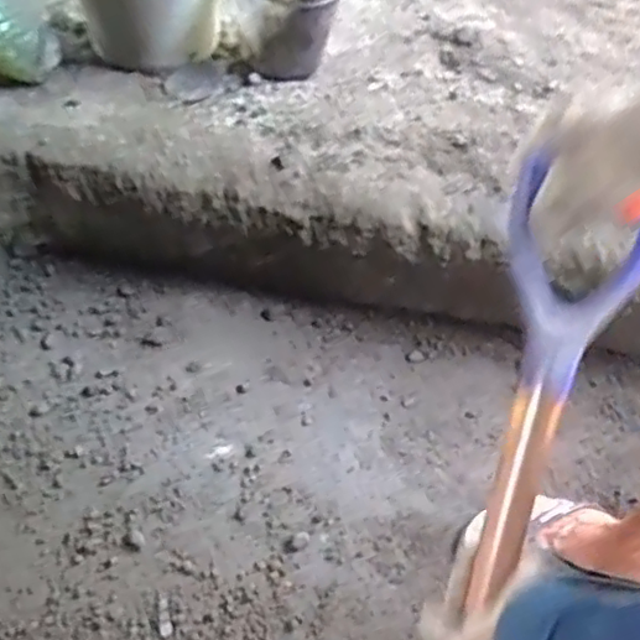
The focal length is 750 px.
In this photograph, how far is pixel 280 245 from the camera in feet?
3.465

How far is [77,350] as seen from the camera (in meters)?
1.085

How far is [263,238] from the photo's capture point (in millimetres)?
1075

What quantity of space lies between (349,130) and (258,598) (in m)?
0.636

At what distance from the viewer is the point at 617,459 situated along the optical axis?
1.002 meters

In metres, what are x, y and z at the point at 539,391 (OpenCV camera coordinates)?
(0.170, 0.058, 0.574)

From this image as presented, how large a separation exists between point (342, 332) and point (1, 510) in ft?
1.727

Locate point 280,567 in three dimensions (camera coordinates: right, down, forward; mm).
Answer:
(-51, 318, 913)

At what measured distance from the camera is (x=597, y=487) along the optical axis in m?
0.983

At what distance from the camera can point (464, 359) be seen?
3.608 ft

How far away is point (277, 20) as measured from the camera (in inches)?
42.78

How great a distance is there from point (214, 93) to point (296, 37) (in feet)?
0.430

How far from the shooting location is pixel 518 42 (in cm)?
123.7

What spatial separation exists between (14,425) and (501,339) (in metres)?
0.702

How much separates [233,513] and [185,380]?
213 mm

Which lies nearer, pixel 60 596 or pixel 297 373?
pixel 60 596

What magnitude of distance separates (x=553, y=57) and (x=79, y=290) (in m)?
0.795

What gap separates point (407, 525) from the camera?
0.949m

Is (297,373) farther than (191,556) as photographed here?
Yes

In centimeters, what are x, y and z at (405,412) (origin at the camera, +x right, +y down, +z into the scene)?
(12.1, 13.5, 104.3)
